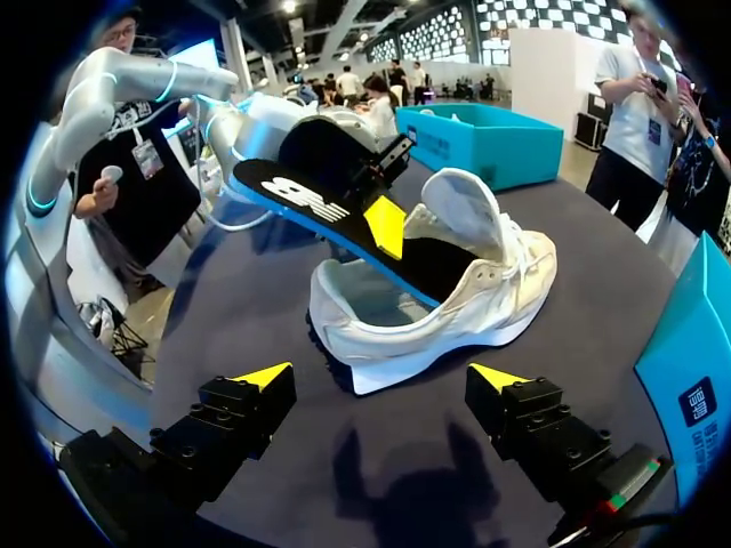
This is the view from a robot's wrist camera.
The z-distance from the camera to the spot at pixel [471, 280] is 16.1 cm.
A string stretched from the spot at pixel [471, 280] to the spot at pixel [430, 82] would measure 676.8 cm.
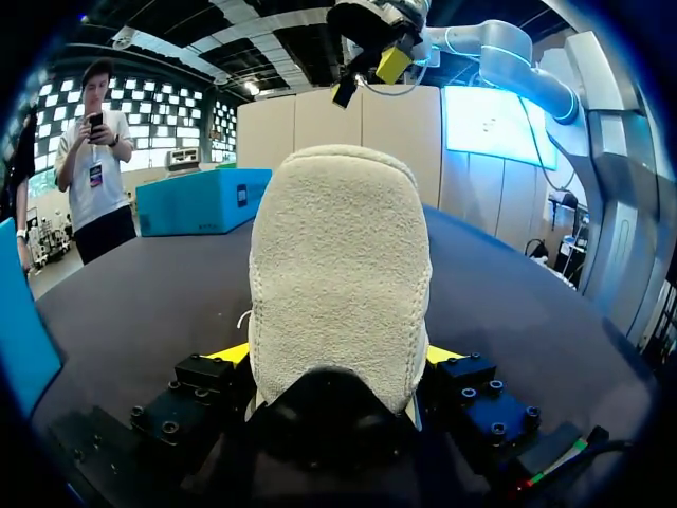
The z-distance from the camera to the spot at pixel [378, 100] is 183.6 cm.
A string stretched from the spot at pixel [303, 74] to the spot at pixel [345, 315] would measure 638.1 cm.
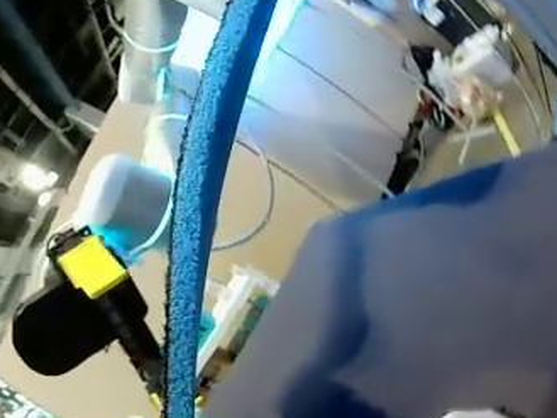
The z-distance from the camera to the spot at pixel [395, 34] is 261.8 cm.
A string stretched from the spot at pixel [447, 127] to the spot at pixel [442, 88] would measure 29.4 cm.
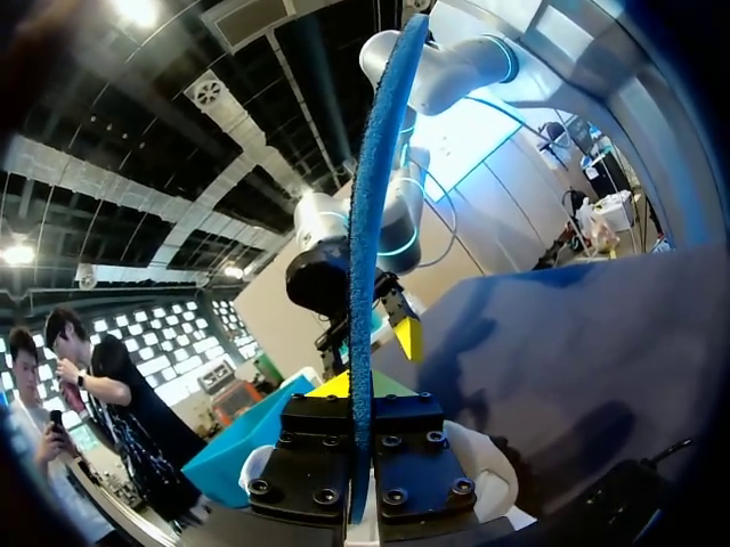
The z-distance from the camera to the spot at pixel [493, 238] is 204.0 cm.
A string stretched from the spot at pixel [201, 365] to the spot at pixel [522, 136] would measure 943.8 cm.
